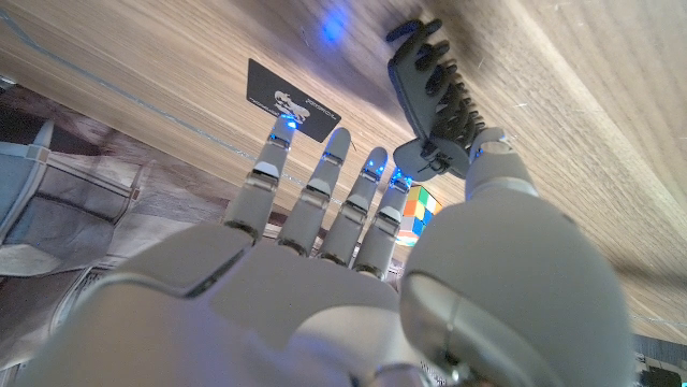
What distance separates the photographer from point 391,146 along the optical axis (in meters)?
0.235

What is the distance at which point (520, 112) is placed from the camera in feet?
0.505

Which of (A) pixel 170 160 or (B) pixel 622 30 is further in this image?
(A) pixel 170 160

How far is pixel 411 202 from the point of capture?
284mm

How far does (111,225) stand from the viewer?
0.476 metres

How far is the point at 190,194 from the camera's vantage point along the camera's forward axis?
0.544 metres

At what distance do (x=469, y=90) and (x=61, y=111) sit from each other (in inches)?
28.83

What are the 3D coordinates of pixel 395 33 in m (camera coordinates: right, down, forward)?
(0.027, -0.087, 0.135)

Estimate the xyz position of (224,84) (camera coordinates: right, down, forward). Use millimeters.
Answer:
(-119, -106, 234)

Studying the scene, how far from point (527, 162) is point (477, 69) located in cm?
9.7

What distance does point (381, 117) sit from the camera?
201 mm

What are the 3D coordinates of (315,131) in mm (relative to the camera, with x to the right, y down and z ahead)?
(-35, -69, 255)

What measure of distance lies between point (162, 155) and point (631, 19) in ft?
2.278

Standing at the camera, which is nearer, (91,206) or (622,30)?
(622,30)

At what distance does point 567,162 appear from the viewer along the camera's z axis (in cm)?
17.8

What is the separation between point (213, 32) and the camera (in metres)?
0.181

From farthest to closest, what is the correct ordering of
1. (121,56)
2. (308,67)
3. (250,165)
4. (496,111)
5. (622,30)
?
(250,165)
(121,56)
(308,67)
(496,111)
(622,30)

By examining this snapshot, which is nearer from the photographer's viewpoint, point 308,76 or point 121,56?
point 308,76

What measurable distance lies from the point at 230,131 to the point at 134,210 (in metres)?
0.338

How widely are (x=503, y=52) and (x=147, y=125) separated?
52.2cm

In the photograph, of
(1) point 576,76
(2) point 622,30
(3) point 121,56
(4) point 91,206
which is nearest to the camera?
(2) point 622,30

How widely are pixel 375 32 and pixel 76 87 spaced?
0.497 metres

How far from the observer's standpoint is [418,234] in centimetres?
27.6
